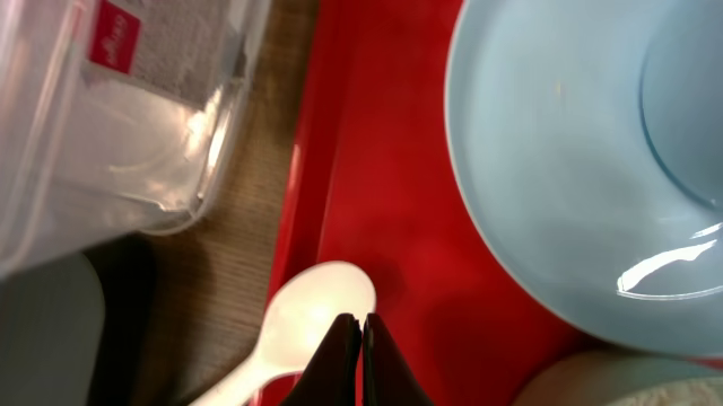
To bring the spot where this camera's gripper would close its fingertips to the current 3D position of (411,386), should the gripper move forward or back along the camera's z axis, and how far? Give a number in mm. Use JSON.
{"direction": "back", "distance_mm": 35}

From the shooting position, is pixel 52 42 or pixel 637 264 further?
pixel 637 264

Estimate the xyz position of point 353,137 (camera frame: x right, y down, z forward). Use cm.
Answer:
(-0.4, -2.8, 15.5)

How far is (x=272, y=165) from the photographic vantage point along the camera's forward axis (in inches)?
6.24

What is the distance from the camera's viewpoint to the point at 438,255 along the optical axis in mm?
157

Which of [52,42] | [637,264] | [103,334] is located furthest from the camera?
[637,264]

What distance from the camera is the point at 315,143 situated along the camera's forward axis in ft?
0.48

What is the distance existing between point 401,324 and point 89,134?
0.13m

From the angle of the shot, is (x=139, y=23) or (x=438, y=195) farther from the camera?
(x=438, y=195)

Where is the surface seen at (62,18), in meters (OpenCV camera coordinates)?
(-0.054, -0.033, 0.065)

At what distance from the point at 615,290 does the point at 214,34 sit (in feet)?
0.59

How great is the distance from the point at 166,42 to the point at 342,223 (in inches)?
3.57

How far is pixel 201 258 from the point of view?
0.16m

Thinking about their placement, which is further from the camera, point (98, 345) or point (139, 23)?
point (98, 345)

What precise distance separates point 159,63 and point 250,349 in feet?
0.40

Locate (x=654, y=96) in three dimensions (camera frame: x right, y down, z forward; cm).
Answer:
(11.8, -4.3, 14.6)

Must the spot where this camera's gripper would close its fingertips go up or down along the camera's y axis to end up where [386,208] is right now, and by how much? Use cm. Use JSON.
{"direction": "up", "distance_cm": 3.2}

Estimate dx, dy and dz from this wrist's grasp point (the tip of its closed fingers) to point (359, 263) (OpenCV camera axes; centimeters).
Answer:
(0.0, -0.8, 6.3)

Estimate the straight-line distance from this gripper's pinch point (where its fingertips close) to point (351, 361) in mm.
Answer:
22

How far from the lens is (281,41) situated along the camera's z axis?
0.15m

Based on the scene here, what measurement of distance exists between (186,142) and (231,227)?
4.2 centimetres

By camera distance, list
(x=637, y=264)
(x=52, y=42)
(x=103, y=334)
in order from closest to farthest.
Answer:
(x=52, y=42), (x=103, y=334), (x=637, y=264)

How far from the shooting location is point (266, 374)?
141 millimetres

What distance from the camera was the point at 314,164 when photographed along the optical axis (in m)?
0.15

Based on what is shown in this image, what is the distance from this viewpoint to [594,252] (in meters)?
0.15

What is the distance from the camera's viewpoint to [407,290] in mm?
158

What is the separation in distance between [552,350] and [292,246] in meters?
0.12
